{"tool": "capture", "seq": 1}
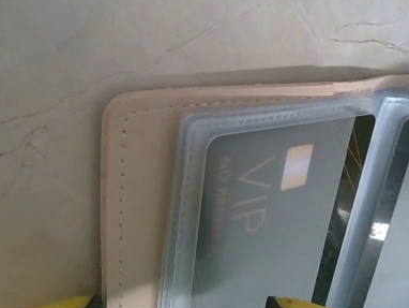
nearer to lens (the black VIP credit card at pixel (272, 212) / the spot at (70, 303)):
The spot at (70, 303)
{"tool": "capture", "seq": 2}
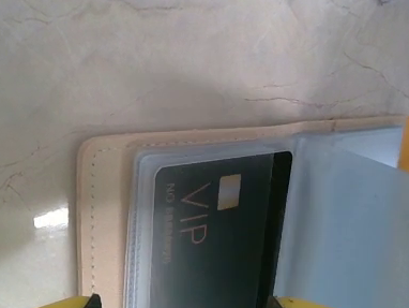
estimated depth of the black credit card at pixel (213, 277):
14.4 cm
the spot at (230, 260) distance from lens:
14.6 cm
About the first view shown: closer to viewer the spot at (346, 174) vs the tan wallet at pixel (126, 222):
The tan wallet at pixel (126, 222)
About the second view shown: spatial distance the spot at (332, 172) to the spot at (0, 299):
10.5 cm
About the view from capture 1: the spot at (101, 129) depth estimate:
8.0 cm
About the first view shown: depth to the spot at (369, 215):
12.9 cm
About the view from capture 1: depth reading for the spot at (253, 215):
10.0 cm
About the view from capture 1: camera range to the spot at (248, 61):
9.4 cm
